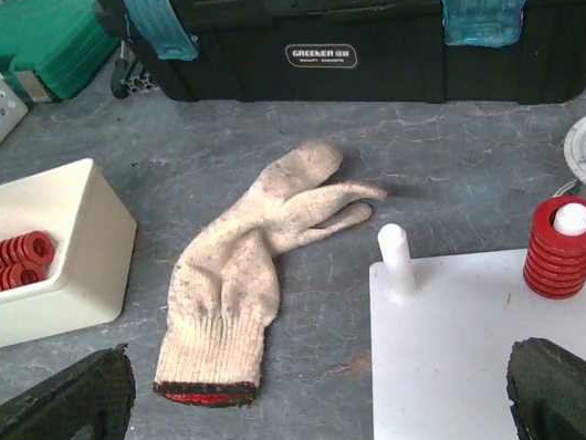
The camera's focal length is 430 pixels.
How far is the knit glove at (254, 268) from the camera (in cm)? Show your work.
Actual span ~ 19.4 cm
Edge pixels: (171, 399), (334, 145)
Apparent span = sqrt((334 - 171)**2 + (399 - 145)**2) = 302 px
Distance = focal length * actual span / apparent span = 430 * 19.4 / 302 = 27.6 cm
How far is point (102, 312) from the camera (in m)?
0.297
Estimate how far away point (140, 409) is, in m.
0.266
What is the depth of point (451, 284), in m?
0.242
